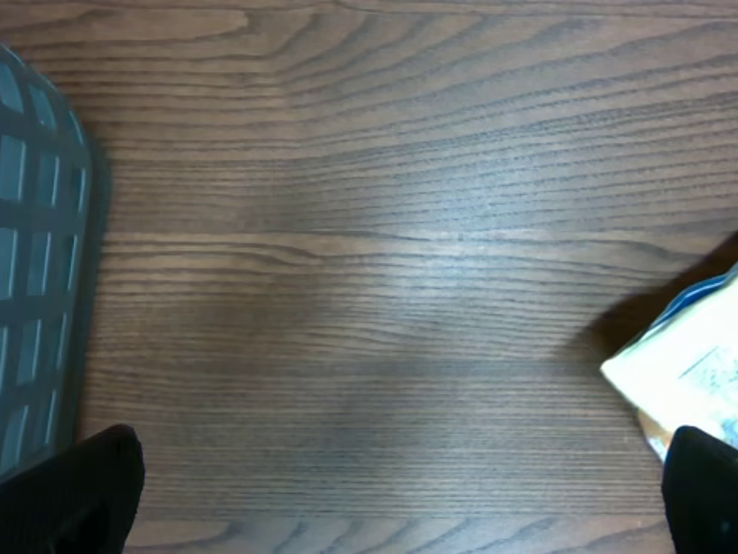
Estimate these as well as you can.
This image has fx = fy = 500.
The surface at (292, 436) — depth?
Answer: 28.5 centimetres
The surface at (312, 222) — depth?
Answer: 28.1 centimetres
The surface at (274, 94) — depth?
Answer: 28.0 centimetres
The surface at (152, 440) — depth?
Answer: 28.7 centimetres
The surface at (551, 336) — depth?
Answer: 27.9 centimetres
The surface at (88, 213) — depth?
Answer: 25.3 centimetres
